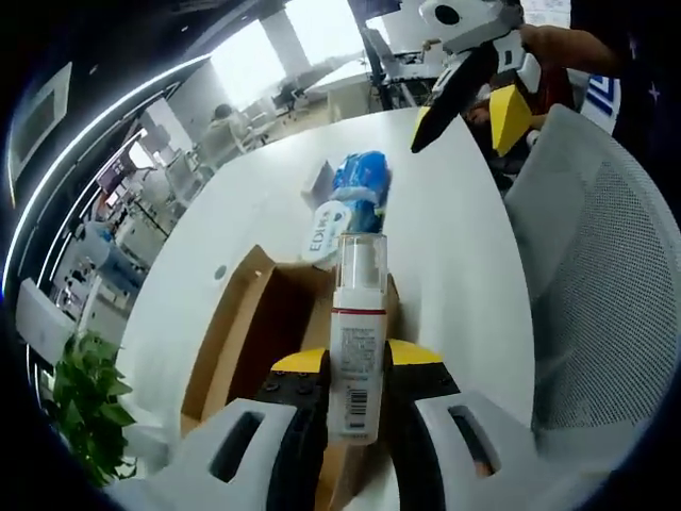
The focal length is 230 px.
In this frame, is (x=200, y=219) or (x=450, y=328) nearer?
(x=450, y=328)

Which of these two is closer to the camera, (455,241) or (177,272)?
(455,241)

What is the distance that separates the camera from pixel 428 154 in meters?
0.484

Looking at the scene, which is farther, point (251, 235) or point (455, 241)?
point (251, 235)

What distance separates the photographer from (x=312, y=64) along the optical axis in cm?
343.5

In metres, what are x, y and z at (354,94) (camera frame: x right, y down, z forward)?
(0.051, -1.676, 2.073)

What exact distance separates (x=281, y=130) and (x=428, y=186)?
3.992 m

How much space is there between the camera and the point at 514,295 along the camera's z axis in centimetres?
23.9

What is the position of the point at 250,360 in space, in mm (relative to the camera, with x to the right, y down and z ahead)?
(-121, 138, 230)

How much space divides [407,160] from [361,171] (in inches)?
6.01

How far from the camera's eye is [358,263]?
0.116m

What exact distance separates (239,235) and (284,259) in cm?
20.0

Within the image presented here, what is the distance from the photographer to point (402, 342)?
0.339 ft

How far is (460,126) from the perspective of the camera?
0.529 metres

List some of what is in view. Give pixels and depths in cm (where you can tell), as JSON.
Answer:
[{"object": "shoe box", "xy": [255, 342], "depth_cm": 24.3}, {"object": "clear-capped white bottle", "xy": [355, 339]}]

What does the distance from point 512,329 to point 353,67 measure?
313.3 cm

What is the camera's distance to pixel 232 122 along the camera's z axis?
8.136ft

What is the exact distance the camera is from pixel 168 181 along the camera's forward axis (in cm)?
205.2
